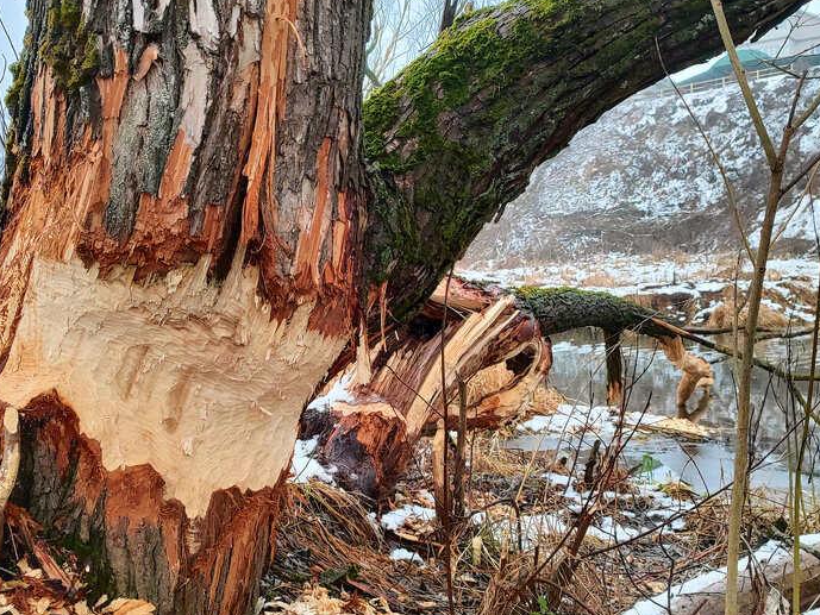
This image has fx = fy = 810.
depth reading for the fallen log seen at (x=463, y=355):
186 centimetres
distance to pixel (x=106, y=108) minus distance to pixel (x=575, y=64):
-18 centimetres
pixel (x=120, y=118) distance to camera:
97 centimetres
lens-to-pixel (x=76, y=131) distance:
99 centimetres
